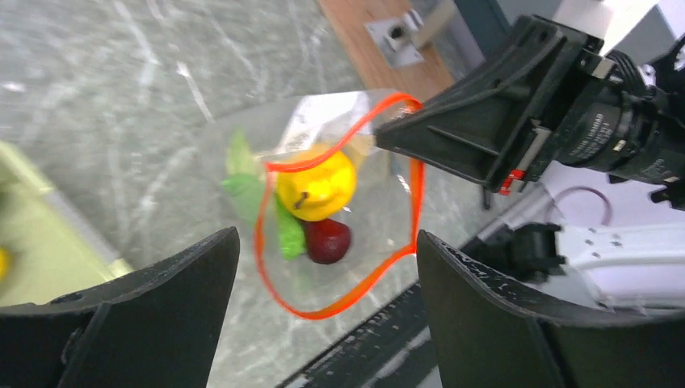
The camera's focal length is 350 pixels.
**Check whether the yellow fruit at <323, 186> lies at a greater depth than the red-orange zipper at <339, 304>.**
No

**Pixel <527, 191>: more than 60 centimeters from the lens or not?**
Yes

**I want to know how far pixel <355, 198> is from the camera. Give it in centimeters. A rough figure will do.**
54 centimeters, roughly.

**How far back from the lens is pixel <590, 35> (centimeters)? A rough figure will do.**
19 centimeters from the camera.

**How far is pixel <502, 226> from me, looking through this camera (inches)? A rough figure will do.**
The depth is 27 inches.

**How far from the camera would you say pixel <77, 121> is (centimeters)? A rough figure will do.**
It's roughly 39 centimeters from the lens.

